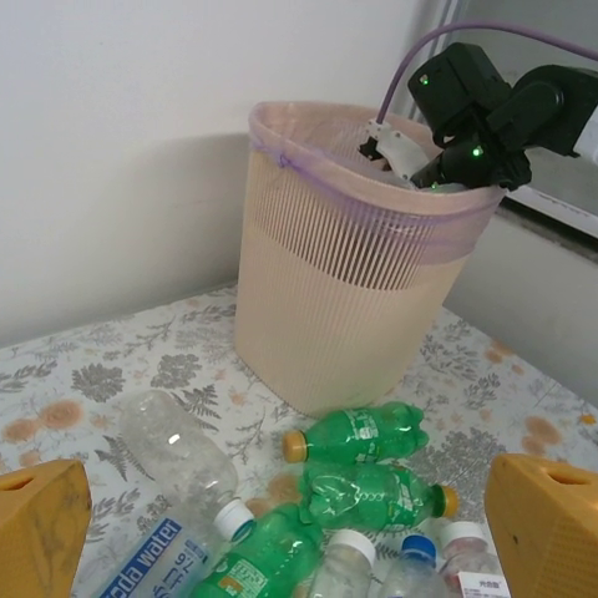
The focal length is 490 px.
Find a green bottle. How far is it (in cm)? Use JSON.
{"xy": [370, 435], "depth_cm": 50.2}
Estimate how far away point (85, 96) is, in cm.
53.8
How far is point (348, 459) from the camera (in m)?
0.496
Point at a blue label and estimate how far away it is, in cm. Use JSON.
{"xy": [148, 553], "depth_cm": 36.1}
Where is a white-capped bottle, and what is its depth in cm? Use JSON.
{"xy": [345, 569], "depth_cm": 39.4}
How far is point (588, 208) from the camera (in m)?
0.746
